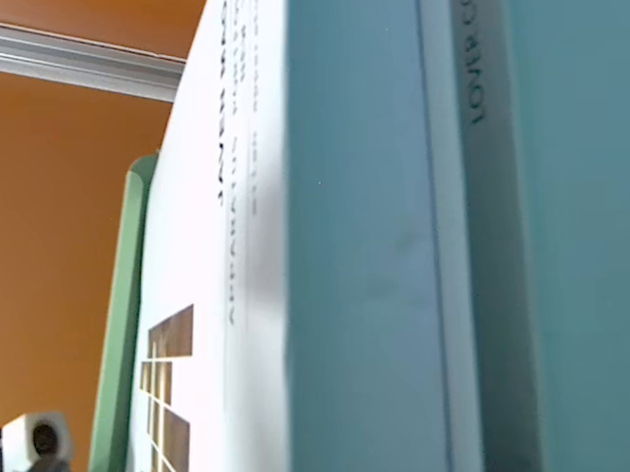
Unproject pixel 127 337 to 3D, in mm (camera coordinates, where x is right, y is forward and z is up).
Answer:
(-97, 329, -47)

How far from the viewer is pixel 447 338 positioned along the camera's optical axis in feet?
0.273

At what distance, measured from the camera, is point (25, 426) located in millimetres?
374

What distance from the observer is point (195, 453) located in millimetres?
129

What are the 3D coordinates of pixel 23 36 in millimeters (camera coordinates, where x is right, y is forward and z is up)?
(-354, 717, 224)

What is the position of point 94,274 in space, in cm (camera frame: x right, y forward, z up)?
(-27.0, 76.7, -4.1)

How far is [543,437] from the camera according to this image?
10.0cm

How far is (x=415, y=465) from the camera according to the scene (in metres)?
0.079

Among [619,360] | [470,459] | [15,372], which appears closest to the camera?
[470,459]

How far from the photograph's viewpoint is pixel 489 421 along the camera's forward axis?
10.8 centimetres

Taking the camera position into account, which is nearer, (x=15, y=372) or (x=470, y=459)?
(x=470, y=459)

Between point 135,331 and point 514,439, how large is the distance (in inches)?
10.23

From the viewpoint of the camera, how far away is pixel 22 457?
0.369m

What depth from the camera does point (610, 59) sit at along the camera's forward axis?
0.121 metres

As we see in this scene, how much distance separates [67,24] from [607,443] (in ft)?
2.383

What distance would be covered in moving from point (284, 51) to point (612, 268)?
6.6 cm

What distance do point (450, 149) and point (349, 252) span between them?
20 millimetres

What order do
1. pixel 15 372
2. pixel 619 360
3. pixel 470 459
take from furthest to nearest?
1. pixel 15 372
2. pixel 619 360
3. pixel 470 459

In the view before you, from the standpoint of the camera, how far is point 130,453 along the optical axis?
1.013 feet

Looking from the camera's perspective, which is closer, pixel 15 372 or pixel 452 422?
pixel 452 422

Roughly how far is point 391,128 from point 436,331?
0.025 m
